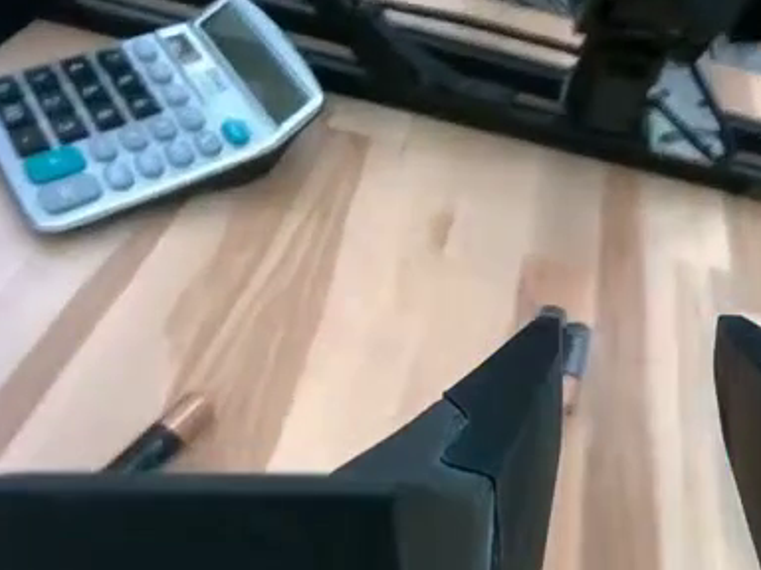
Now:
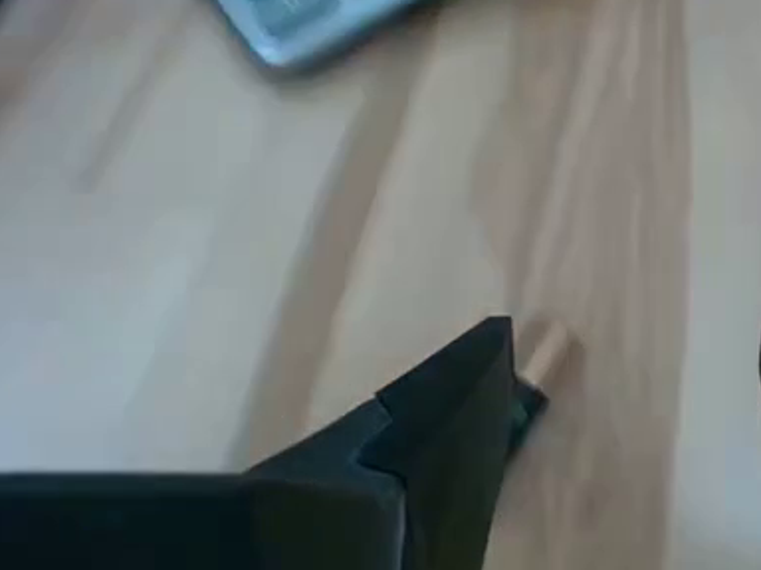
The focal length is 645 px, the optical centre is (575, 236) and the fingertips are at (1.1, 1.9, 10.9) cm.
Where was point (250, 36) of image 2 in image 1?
[30, 210]
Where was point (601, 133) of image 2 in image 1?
[267, 293]
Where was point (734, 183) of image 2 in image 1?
[347, 328]
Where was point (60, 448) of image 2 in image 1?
out of view
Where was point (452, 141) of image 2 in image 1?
[162, 291]
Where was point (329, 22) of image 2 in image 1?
[91, 208]
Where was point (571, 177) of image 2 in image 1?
[240, 317]
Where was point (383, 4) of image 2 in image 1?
[133, 201]
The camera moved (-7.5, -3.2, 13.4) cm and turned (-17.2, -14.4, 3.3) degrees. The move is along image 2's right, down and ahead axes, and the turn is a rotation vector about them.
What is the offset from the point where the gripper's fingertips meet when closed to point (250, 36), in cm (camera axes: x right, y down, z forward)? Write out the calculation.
Same point in image 1: (30, 210)
Lens distortion: small, but the shift is too small to rely on once the turn is undone
Depth ≈ 19.3 cm
Right of the camera = (x − centre x) × depth ÷ focal length = (250 − 575) × 19.3 ÷ 645 = -9.7 cm
Down from the camera = (y − centre y) × depth ÷ focal length = (36 − 236) × 19.3 ÷ 645 = -6.0 cm
From the fingertips = (right, down, depth) − fingertips = (-9.7, -6.0, 19.3) − (1.1, 1.9, 10.9) = (-10.8, -7.9, 8.4) cm
Between the fingers? no
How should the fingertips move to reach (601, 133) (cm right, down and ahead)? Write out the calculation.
Same point in image 1: (267, 293)
Lens distortion: small
With the camera's turn undone = (267, 293) rotated by (17.2, 14.4, -3.3) degrees = (444, 112)
Disparity in x = 444 − 601 = -157 px
Pixels from centre = 444 − 575 = -131 px
Depth = (focal length × move right − pixels from centre × move ahead) ÷ disparity = (645 × (-7.5) − (-131) × 13.4) ÷ (-157) = (-4837.5 − (-1755.4)) ÷ (-157) = -3082.1 ÷ (-157) = 19.6 cm
Right of the camera = (x − centre x) × depth ÷ focal length = (601 − 575) × 19.6 ÷ 645 = 0.8 cm
Down from the camera = (y − centre y) × depth ÷ focal length = (133 − 236) × 19.6 ÷ 645 = -3.1 cm
From the fingertips = (right, down, depth) − fingertips = (0.8, -3.1, 19.6) − (1.1, 1.9, 10.9) = (-0.3, -5.0, 8.7) cm
Between the fingers? no
